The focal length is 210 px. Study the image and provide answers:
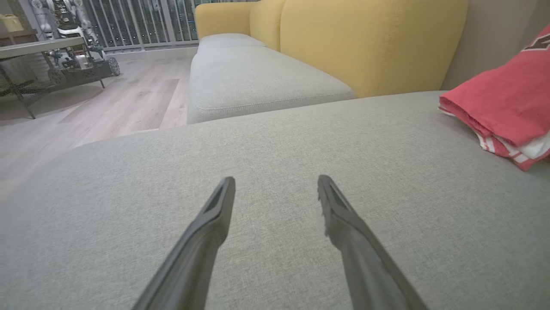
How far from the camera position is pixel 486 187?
0.790 ft

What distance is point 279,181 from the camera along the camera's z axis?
25.5 cm

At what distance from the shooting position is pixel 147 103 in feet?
5.104

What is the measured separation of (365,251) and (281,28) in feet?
5.203

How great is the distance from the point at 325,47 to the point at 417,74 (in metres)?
0.395

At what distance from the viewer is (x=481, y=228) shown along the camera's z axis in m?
0.201

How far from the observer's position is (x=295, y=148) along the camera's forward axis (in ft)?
1.021

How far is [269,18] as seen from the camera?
168.6 cm

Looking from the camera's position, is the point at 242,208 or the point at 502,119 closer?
the point at 242,208

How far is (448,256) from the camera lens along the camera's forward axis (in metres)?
0.182

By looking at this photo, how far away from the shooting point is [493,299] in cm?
15.6

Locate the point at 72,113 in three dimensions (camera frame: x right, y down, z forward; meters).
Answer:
(-1.461, -0.256, 1.460)

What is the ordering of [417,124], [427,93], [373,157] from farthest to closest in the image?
[427,93]
[417,124]
[373,157]

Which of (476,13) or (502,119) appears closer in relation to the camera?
(502,119)

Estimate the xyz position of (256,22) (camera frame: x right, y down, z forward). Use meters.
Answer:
(-0.173, -1.269, 2.088)

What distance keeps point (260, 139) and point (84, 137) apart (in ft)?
4.333

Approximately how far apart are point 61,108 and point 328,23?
1.997 meters

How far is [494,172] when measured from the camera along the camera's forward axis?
0.263m

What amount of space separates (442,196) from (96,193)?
0.417 m

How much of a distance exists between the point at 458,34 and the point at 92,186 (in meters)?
1.000

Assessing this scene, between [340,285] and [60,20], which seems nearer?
[340,285]

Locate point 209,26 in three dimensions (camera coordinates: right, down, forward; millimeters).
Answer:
(-718, -1365, 2319)

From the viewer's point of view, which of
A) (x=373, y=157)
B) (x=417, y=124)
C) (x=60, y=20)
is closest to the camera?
(x=373, y=157)
